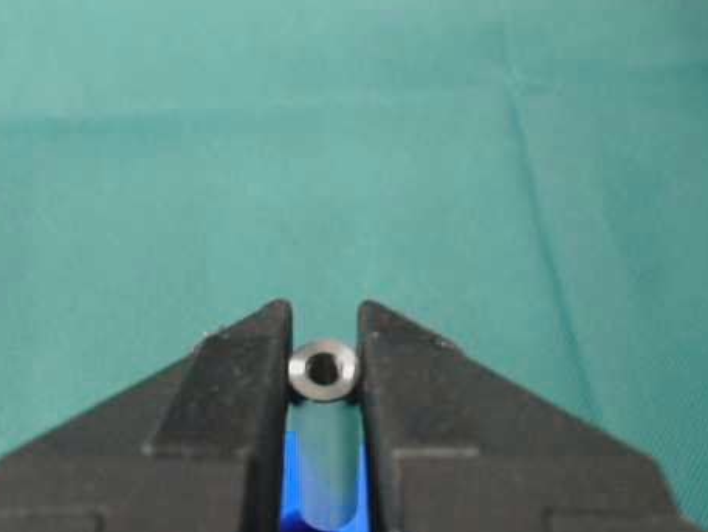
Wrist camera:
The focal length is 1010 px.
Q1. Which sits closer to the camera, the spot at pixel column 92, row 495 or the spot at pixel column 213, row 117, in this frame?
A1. The spot at pixel column 92, row 495 is the nearer one.

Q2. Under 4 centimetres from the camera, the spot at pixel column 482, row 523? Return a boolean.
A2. false

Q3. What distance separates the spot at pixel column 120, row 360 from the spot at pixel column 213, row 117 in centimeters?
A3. 9 centimetres or so.

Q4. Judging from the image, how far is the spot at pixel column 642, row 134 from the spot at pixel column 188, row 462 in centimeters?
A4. About 27 centimetres.

